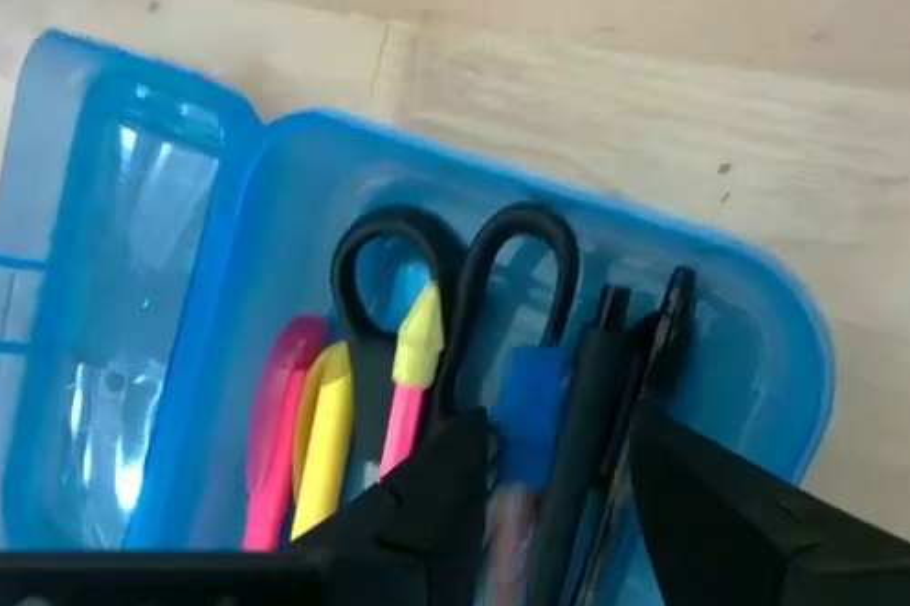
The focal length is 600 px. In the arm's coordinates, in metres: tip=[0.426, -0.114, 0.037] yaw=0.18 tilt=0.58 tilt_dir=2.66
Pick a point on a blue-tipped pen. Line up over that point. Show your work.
Blue-tipped pen: at (531, 408)
Going straight down, the gripper lands at: (585, 416)
Offset right in the image ~ -0.012 m
Offset up in the image ~ 0.001 m
Image right, in the arm's axes = (cos(yaw), sin(yaw)) = (cos(0.18), sin(0.18)) = (0.984, 0.179)
Image up, in the arm's axes = (-sin(yaw), cos(yaw)) = (-0.179, 0.984)
Move = offset right * image right + offset up * image up = -0.012 * (0.984, 0.179) + 0.001 * (-0.179, 0.984) = (-0.012, -0.001) m
Goal = tip + move = (0.426, -0.114) + (-0.012, -0.001) = (0.414, -0.115) m
Distance to move = sqrt((-0.012)**2 + (-0.001)**2) = 0.012 m
Lined up before moving (within 0.02 m)? 0.012 < 0.02, so yes
